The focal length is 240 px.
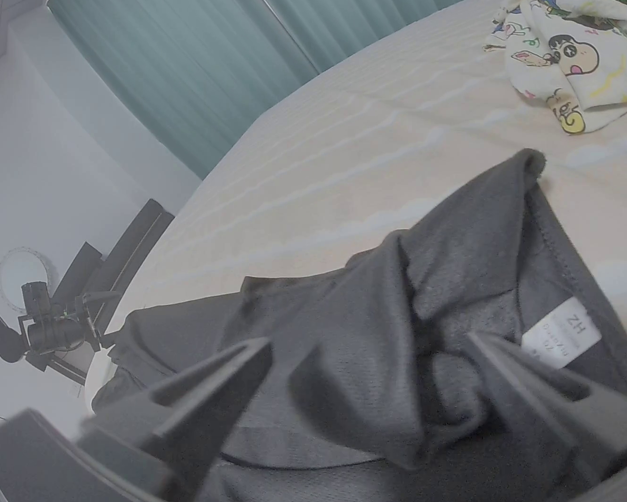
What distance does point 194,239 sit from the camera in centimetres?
44.9

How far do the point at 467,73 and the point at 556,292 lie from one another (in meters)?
0.27

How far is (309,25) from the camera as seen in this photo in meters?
1.07

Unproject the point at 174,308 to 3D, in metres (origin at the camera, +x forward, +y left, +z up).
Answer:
(0.316, 0.186, -0.078)

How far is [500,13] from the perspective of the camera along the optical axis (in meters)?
0.17

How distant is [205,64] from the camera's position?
4.693ft

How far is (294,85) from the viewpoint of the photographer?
55.66 inches

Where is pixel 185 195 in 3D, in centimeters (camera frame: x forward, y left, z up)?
(227.2, 125.4, 50.1)

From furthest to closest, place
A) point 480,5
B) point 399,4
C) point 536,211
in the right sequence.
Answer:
1. point 399,4
2. point 480,5
3. point 536,211

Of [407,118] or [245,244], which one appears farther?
[245,244]

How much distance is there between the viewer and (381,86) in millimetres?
331

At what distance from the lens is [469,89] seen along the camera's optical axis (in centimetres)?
18.0

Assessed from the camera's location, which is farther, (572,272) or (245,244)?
(245,244)

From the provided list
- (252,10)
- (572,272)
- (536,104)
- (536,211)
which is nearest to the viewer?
(572,272)

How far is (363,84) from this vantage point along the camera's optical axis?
0.40 metres

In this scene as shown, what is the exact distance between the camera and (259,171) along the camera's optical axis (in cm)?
43.7

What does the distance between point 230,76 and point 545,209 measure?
1.98m

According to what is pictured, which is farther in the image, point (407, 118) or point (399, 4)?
point (399, 4)

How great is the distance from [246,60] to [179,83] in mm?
667

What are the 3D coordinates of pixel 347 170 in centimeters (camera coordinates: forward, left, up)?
(23.3, -3.2, 7.9)

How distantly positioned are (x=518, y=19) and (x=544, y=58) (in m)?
0.09

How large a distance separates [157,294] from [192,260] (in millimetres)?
121

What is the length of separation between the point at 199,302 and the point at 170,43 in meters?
2.07
